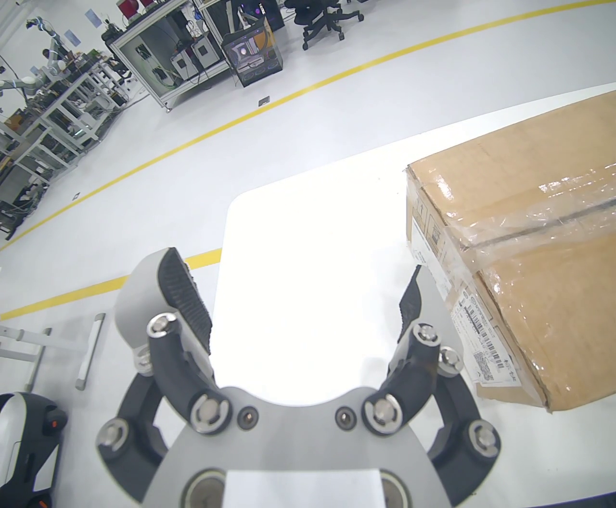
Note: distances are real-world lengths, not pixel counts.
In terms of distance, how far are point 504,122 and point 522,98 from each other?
50.82 inches

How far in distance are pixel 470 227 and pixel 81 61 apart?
6060 mm

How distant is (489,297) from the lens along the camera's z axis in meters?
0.172

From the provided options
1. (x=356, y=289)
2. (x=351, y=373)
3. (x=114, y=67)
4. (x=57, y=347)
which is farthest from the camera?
(x=114, y=67)

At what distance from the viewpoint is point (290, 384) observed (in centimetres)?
34.8

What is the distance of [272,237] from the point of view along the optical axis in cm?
49.8

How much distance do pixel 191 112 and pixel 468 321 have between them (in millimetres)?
3242

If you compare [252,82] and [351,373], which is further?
[252,82]

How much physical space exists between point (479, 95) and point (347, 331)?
1721 mm

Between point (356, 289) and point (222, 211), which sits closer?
point (356, 289)

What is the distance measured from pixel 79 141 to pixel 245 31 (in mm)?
3323

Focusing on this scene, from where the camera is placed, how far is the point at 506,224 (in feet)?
0.614

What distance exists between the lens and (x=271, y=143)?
1.738 meters

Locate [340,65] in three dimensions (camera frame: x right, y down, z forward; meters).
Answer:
(0.346, -1.676, 1.937)

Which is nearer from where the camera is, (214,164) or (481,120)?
(481,120)

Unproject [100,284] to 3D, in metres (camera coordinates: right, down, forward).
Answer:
(-1.502, 0.209, 1.661)

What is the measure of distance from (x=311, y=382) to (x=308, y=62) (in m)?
2.776

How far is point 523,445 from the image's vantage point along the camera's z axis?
0.739ft

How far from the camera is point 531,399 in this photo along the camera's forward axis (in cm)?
15.7

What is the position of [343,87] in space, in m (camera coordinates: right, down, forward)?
(0.338, -1.330, 1.757)

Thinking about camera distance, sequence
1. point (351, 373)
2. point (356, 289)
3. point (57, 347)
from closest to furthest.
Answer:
point (351, 373)
point (356, 289)
point (57, 347)

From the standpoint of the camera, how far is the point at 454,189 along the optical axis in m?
0.220

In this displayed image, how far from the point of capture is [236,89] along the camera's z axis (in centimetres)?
244.6
